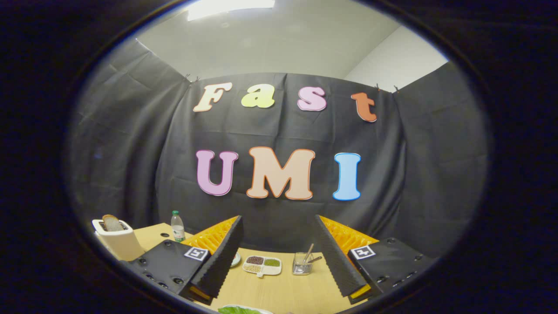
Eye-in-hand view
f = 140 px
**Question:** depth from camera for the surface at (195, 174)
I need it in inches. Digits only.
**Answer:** 30.5

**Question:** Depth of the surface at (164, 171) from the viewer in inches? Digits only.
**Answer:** 29.8

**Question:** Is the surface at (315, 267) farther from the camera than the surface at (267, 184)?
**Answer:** no

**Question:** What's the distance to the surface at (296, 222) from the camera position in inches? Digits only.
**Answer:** 27.5

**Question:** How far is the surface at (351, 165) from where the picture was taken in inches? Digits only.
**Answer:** 29.1

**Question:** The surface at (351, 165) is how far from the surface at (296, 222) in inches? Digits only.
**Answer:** 18.5

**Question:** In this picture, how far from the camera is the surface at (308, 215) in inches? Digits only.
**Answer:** 27.7

